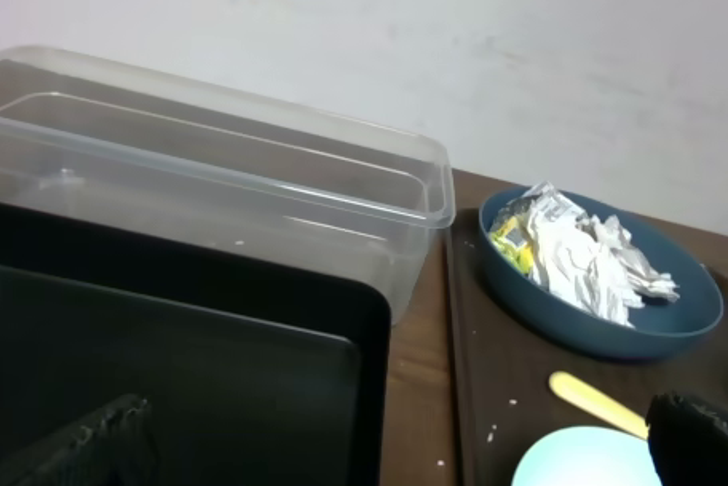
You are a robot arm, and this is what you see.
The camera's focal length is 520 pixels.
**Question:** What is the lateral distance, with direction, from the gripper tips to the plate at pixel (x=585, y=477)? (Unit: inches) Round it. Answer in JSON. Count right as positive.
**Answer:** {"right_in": 4}

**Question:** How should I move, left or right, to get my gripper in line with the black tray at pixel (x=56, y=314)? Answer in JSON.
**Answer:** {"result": "left"}

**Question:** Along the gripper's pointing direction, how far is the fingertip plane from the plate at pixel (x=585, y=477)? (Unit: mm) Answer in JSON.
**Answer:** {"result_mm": 109}

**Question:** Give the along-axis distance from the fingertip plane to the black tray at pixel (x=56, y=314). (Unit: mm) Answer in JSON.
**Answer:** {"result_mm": 177}

